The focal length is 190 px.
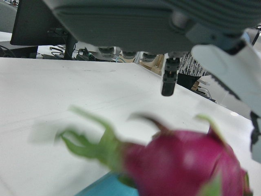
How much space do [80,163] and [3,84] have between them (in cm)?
33.2

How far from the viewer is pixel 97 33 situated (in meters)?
0.090

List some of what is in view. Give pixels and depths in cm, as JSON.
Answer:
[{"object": "fruit", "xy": [183, 163], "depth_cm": 12.5}]

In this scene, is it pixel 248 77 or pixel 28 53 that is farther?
pixel 28 53

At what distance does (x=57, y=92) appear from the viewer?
0.572m

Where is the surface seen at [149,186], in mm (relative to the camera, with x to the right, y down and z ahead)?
(13, 63, 133)

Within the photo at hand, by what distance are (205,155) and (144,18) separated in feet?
0.314

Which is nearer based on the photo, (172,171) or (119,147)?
(172,171)

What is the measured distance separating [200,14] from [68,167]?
33.7cm

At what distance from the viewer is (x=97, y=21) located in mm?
84

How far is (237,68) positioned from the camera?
7.7 centimetres

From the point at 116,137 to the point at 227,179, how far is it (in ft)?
0.324

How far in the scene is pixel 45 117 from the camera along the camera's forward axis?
0.441m

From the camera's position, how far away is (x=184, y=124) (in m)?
0.706

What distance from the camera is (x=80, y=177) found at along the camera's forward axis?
32.5 centimetres

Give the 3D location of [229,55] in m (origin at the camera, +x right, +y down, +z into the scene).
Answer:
(0.040, -0.017, 0.076)

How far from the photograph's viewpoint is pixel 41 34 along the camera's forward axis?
88.3 cm

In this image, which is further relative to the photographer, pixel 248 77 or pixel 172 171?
pixel 172 171
